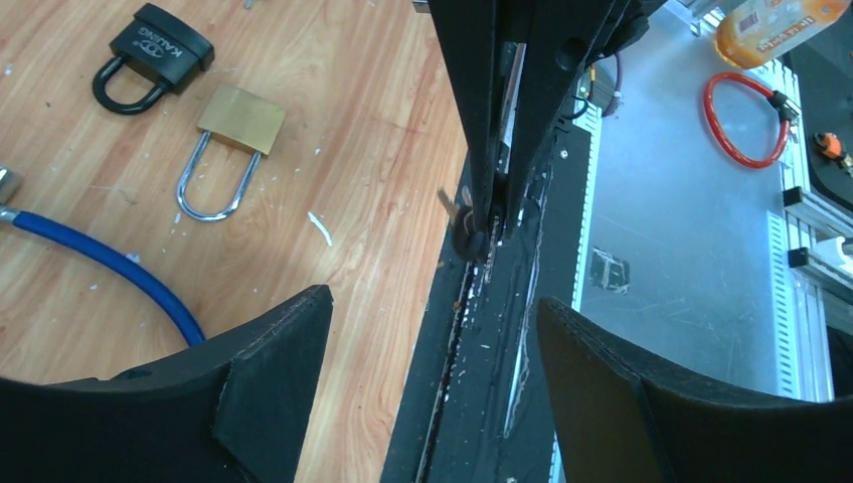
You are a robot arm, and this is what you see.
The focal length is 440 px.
If this photo were rotated 360 degrees, which side would the black padlock located at (158, 45) be on, left or right? Answer: left
With image rows numbered from the top starting at zero, is the row number of the brass padlock located at (240, 118) larger than that of the black padlock located at (158, 45)? Answer: yes
